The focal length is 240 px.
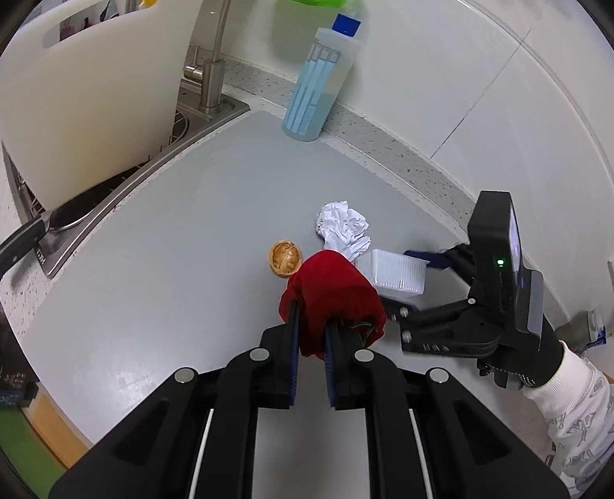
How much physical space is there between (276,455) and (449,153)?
462 millimetres

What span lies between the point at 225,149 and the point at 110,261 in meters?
0.208

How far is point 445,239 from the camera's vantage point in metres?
0.364

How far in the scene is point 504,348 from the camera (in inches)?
5.30

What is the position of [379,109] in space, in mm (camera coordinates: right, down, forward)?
(117, -227, 334)

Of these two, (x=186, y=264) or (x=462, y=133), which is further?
(x=462, y=133)

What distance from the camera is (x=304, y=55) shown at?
0.312 m

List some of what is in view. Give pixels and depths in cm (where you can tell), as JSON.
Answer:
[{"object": "white cutting board", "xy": [90, 91]}, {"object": "red cloth bag", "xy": [332, 297], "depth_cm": 10.4}, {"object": "white ribbed plastic container", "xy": [394, 272], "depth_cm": 23.4}, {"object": "grey countertop", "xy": [170, 250], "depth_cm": 21.8}, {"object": "steel sink", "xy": [198, 123], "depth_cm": 32.6}, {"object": "black-handled knife", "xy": [27, 241]}]

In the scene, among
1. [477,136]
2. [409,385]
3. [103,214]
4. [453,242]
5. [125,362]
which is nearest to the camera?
[409,385]

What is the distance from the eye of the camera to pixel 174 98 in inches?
10.27

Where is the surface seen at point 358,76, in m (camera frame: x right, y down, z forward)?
(0.080, -0.272, 0.306)

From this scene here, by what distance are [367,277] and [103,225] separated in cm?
29.7

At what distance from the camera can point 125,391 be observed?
0.140 m

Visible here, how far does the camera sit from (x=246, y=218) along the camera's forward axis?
0.263 meters

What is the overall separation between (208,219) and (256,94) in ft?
0.992

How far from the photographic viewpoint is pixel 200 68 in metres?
0.278

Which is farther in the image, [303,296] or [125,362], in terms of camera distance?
[125,362]

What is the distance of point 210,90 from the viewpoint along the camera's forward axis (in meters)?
0.306
